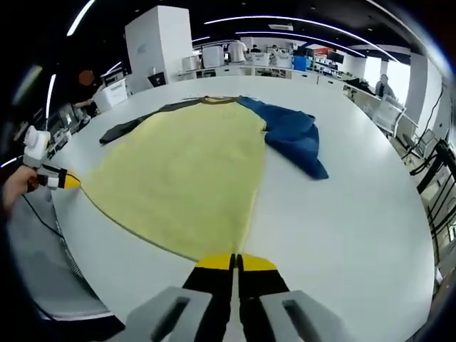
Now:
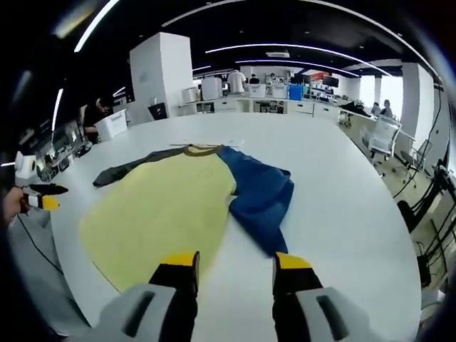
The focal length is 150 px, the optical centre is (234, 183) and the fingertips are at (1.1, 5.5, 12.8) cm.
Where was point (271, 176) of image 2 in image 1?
[298, 117]
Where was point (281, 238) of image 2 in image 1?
[321, 166]
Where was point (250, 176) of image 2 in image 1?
[277, 117]
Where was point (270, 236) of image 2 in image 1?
[312, 161]
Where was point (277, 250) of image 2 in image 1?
[320, 175]
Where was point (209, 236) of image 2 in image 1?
[250, 162]
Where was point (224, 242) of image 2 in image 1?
[266, 168]
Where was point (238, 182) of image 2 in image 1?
[267, 121]
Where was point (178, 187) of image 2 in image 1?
[203, 127]
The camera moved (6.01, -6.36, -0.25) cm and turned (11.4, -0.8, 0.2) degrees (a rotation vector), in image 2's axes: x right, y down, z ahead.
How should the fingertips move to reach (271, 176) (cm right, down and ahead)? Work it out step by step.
Match in image 1: (298, 117)
Lens distortion: too large to triangulate
Estimated depth ≈ 27.1 cm
Right of the camera = (x - centre x) · depth / focal length = (271 - 234) · 27.1 / 150 = 6.7 cm
Down from the camera = (y - centre y) · depth / focal length = (176 - 183) · 27.1 / 150 = -1.3 cm
From the fingertips = (right, down, depth) - fingertips = (6.7, -1.3, 27.1) - (1.1, 5.5, 12.8) = (5.6, -6.8, 14.3) cm
If I closed now, would that point be between the fingertips? no
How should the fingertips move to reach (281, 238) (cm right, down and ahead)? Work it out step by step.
Match in image 1: (321, 166)
Lens distortion: too large to triangulate
Estimated depth ≈ 18.6 cm
Right of the camera ≈ 6.4 cm
Down from the camera ≈ 7.5 cm
From the fingertips = (right, down, depth) - fingertips = (6.4, 7.5, 18.6) - (1.1, 5.5, 12.8) = (5.3, 2.0, 5.8) cm
If I closed now, would that point be between the fingertips? no
